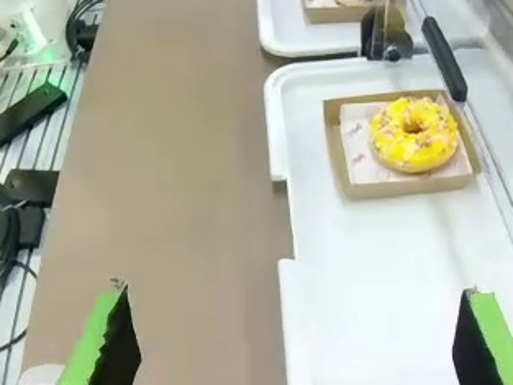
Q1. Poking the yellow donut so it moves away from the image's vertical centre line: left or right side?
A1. Left

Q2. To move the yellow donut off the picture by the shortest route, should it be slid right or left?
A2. Right

